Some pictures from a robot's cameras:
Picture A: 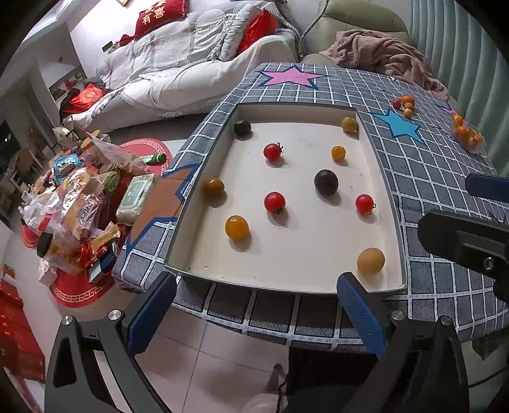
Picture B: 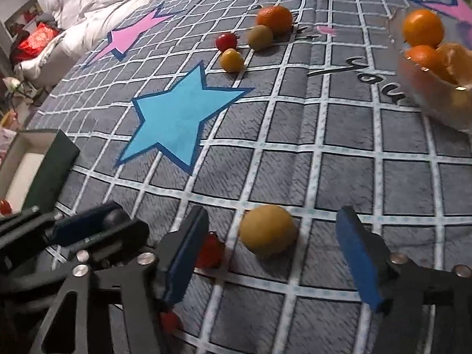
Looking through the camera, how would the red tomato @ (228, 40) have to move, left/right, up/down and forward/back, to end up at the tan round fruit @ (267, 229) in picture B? 4.3 centimetres to the right; 15.0 centimetres down; 12.1 centimetres back
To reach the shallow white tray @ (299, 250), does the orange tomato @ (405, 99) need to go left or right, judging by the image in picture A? Left
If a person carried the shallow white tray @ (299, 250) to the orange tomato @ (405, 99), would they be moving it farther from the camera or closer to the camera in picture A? Farther
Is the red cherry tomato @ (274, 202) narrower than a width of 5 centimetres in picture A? Yes
